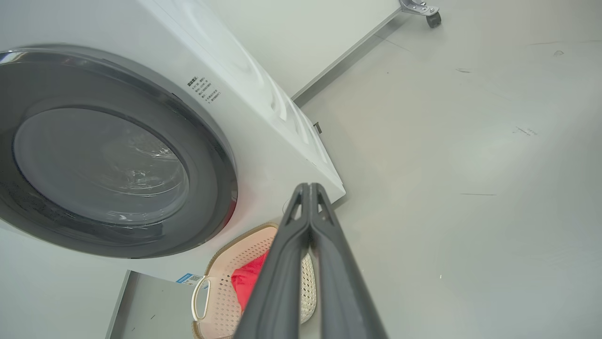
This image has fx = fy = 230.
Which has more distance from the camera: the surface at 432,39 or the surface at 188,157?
The surface at 432,39.
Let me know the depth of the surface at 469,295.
0.364 m.
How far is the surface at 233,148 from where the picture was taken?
0.460 m.
